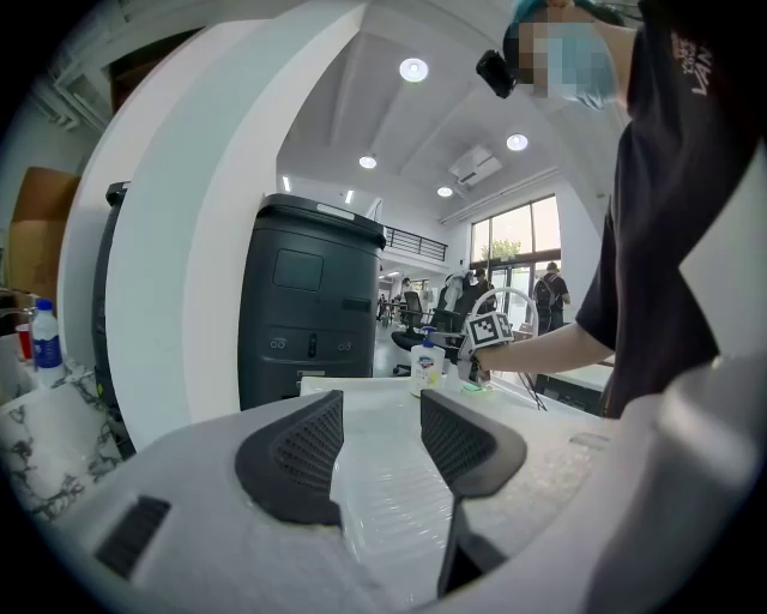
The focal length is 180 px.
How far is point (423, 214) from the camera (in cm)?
663.8
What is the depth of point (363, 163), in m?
4.636
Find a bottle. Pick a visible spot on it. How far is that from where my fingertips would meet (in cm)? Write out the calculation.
Where the fingertips would meet: pixel (396, 388), depth ≈ 11.0 cm
Bottle: pixel (427, 359), depth ≈ 44.8 cm
Forward = object depth − fingertip depth = 44.8 − 11.0 = 33.8 cm
Right of the fingertips ≈ 10.2 cm
Down from the fingertips ≈ 8.6 cm
Distance = √(forward² + right² + down²) = √(33.8² + 10.2² + 8.6²) = 36.3 cm
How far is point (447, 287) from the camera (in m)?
1.820
